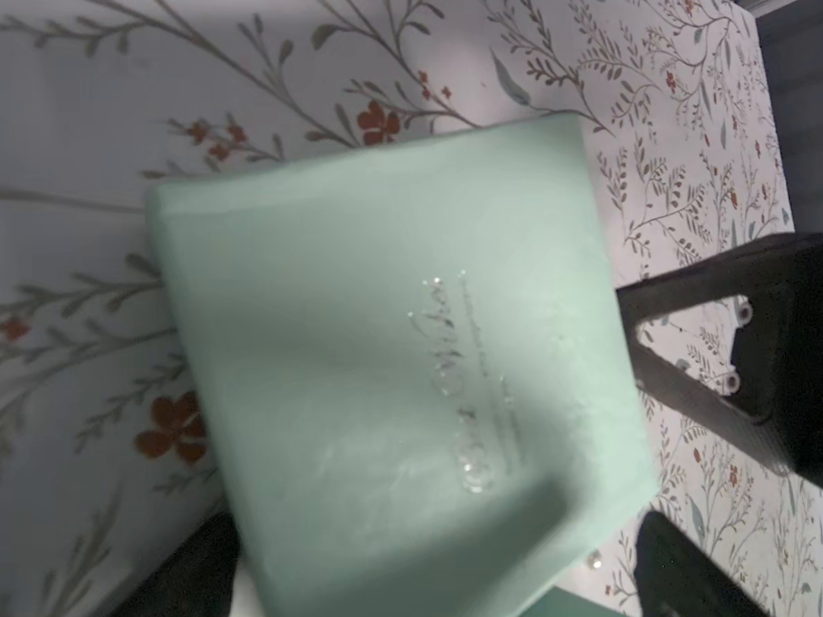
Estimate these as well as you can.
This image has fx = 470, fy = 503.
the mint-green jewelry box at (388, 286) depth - 81 millimetres
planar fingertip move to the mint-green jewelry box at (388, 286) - 7 millimetres left, then 50 millimetres up
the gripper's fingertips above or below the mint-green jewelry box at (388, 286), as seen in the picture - below
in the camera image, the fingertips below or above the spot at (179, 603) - above
